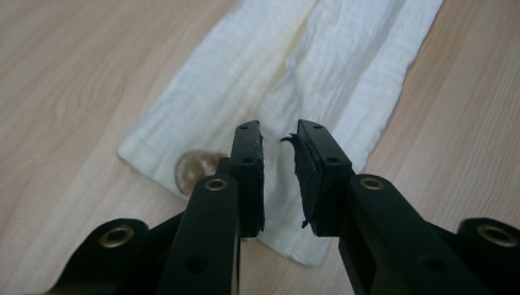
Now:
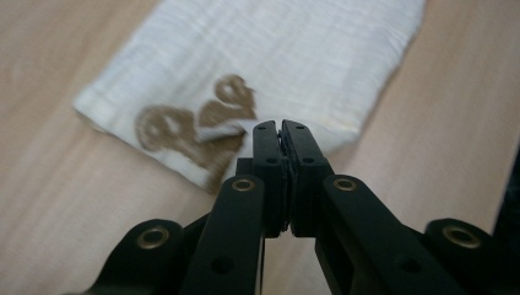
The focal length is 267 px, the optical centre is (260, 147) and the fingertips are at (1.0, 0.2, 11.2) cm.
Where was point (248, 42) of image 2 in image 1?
[280, 85]
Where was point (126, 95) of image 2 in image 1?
[167, 141]
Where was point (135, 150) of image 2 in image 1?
[172, 194]
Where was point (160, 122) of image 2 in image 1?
[196, 166]
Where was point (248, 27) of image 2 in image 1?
[280, 69]
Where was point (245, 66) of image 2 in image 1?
[277, 110]
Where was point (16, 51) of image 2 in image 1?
[62, 90]
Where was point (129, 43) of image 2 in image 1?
[168, 88]
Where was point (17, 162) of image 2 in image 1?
[61, 200]
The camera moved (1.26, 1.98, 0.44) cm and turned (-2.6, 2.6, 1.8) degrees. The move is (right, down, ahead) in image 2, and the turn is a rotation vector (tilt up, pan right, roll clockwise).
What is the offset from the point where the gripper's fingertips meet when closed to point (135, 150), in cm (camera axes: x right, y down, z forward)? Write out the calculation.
In image 1: (172, 194)
Lens distortion: small
Corrected for the turn = (172, 194) rotated by (2.6, -2.6, -1.8) degrees = (160, 185)
Shift in y = 185 − 150 = 35 px
Pixels from centre = 185 − 147 = 38 px
Depth = (focal length × move down − pixels from centre × move ahead) / shift = (267 × 1.98 − 38 × 0.44) / 35 = (528.66 − 16.72) / 35 = 511.94 / 35 = 14.6 cm
Right of the camera = (x − centre x) × depth / focal length = (135 − 260) × 14.6 / 267 = -6.8 cm
Down from the camera = (y − centre y) × depth / focal length = (150 − 147) × 14.6 / 267 = 0.2 cm
From the fingertips = (right, down, depth) − fingertips = (-6.8, 0.2, 14.6) − (1.0, 0.2, 11.2) = (-7.8, 0.0, 3.4) cm
Between the fingers? no
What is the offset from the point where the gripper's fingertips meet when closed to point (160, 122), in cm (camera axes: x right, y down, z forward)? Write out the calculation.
In image 1: (196, 166)
Lens distortion: small
Corrected for the turn = (196, 166) rotated by (2.6, -2.6, -1.8) degrees = (184, 156)
Shift in y = 156 − 122 = 34 px
Pixels from centre = 156 − 147 = 9 px
Depth = (focal length × move down − pixels from centre × move ahead) / shift = (267 × 1.98 − 9 × 0.44) / 34 = (528.66 − 3.96) / 34 = 524.7 / 34 = 15.4 cm
Right of the camera = (x − centre x) × depth / focal length = (160 − 260) × 15.4 / 267 = -5.8 cm
Down from the camera = (y − centre y) × depth / focal length = (122 − 147) × 15.4 / 267 = -1.4 cm
From the fingertips = (right, down, depth) − fingertips = (-5.8, -1.4, 15.4) − (1.0, 0.2, 11.2) = (-6.8, -1.6, 4.2) cm
Between the fingers? no
